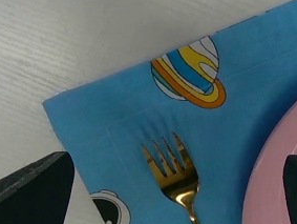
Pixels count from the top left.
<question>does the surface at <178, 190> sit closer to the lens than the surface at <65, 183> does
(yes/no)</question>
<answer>no</answer>
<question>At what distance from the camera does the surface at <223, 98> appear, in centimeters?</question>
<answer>22.7 centimetres</answer>
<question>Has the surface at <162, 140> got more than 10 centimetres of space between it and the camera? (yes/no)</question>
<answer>yes</answer>
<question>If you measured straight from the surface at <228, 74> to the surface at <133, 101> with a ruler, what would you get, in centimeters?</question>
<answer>5.4 centimetres</answer>
